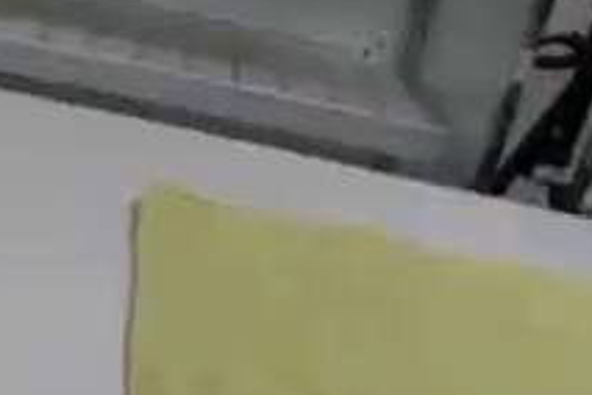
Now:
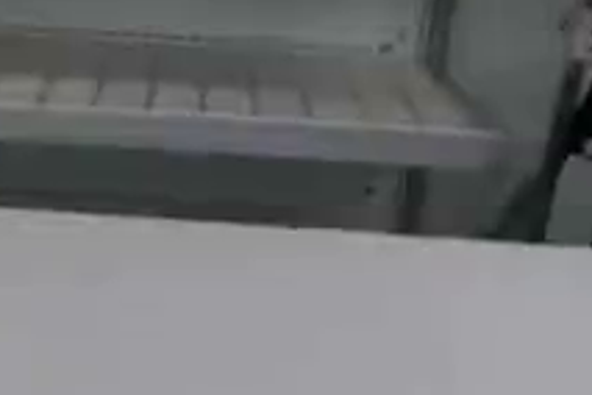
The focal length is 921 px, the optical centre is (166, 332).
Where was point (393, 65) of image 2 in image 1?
[370, 67]
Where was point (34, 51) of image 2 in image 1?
[40, 3]
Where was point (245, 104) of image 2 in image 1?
[227, 72]
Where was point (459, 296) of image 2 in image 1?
[373, 208]
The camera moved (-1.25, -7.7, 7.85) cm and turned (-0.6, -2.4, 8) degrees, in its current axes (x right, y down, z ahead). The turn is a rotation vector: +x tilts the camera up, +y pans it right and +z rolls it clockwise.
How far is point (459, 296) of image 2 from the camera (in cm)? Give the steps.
Same point in image 1: (373, 208)
Lens distortion: small
Corrected for the turn = (373, 208) rotated by (0.6, 2.4, -8) degrees = (394, 166)
Parallax in y = 166 - 296 = -130 px
Pixels from centre = 166 - 332 = -166 px
Depth = (focal length * move down - pixels from centre * move ahead) / parallax = (921 * (-7.7) - (-166) * 7.85) / (-130) = (-7091.7 - (-1303.1)) / (-130) = -5788.6 / (-130) = 44.5 cm
